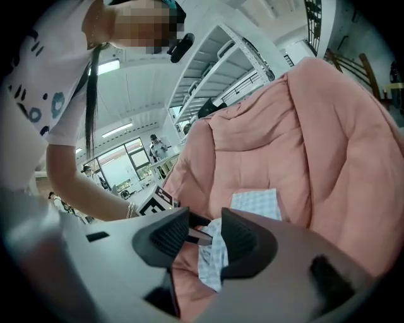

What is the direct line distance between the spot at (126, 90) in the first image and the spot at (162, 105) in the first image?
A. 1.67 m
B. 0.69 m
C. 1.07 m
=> A
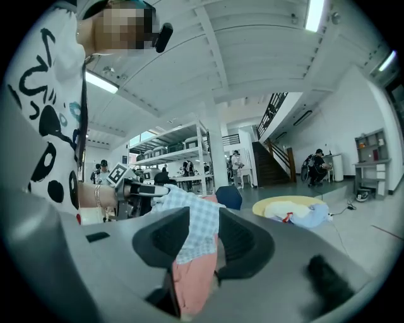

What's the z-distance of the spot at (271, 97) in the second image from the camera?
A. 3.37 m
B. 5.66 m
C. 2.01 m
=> A
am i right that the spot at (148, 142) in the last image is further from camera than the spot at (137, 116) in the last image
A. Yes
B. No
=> B
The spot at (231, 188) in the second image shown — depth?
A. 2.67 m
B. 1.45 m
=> B
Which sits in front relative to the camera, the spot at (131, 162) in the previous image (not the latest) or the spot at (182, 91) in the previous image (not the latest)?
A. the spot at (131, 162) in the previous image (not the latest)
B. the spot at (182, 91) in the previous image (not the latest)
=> B
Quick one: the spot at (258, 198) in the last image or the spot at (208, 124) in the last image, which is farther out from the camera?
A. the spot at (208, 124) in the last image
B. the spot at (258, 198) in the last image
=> B
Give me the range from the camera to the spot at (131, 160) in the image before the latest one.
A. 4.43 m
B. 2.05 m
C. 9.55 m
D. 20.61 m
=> A
